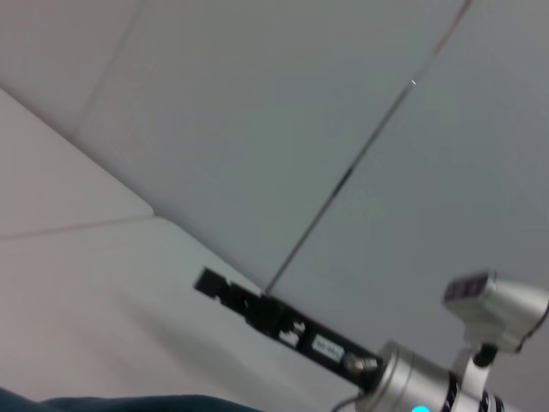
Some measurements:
Does the point at (18, 226) lie farther from the camera than the point at (436, 224)? (yes/no)
no

Estimate the distance from the camera to the point at (420, 248). Use mm. Say it as you would aloud.
six hundred fifty-nine millimetres

What's the distance to the point at (383, 177) from the camera position in mm? Say it as you would aloud.
six hundred sixty-six millimetres

In this picture, how far from the camera is the point at (50, 284) in mm? Say it as you would aloud.
four hundred sixty-two millimetres

What is the distance between the camera and the point at (413, 212) in mm? Say it as you would aloud.
six hundred fifty-eight millimetres

The point at (120, 373): less than 200 millimetres from camera? (yes/no)
no

Give the 3D distance separating the point at (18, 226) and the point at (436, 224). Use mm. Say it as you would aloud.
four hundred seventy-two millimetres

